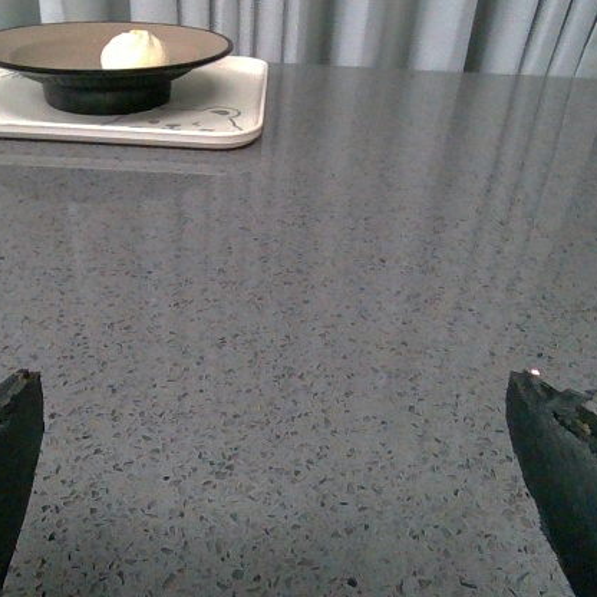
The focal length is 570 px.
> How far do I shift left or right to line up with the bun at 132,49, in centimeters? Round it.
About 8cm to the left.
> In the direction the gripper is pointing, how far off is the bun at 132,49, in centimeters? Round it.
Approximately 42cm.
